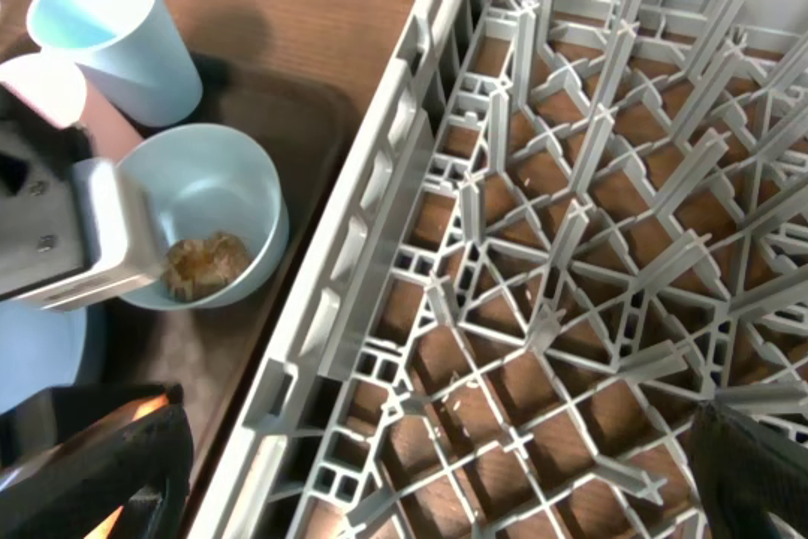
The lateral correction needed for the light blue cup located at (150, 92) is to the left.
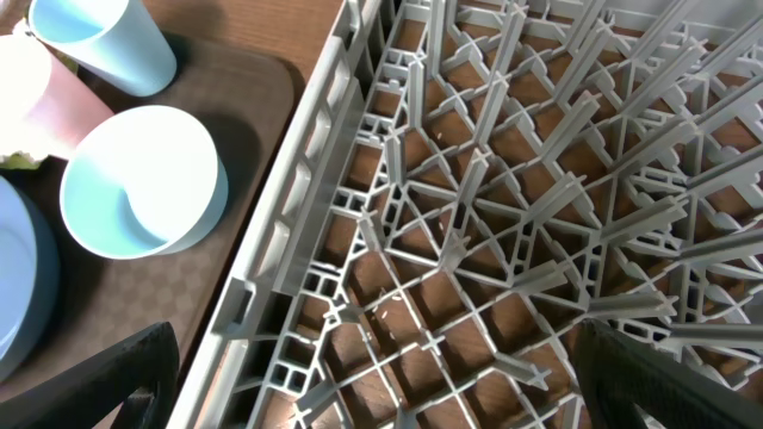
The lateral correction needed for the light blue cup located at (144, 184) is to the left.
